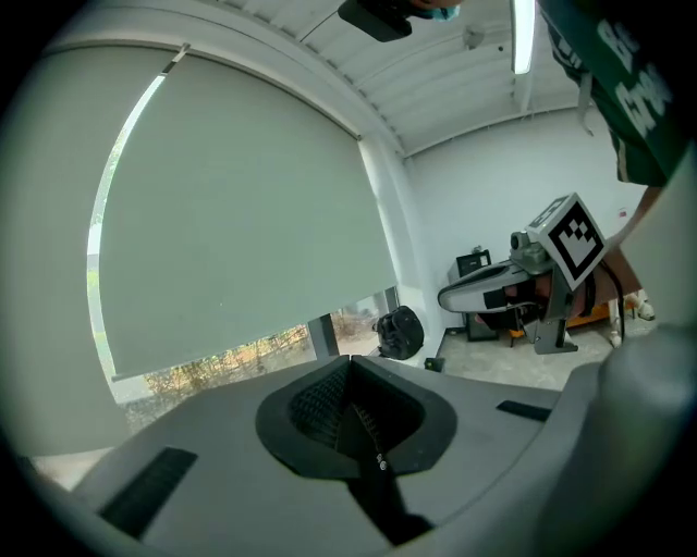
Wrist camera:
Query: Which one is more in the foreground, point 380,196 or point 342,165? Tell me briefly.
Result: Point 342,165 is closer.
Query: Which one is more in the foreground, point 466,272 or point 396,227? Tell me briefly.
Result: Point 396,227 is closer.
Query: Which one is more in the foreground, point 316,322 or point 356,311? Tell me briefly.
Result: Point 316,322 is closer.
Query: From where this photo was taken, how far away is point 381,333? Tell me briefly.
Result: Roughly 4.3 feet from the viewpoint.
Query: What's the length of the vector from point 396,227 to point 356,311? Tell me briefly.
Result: They're about 3.1 feet apart.
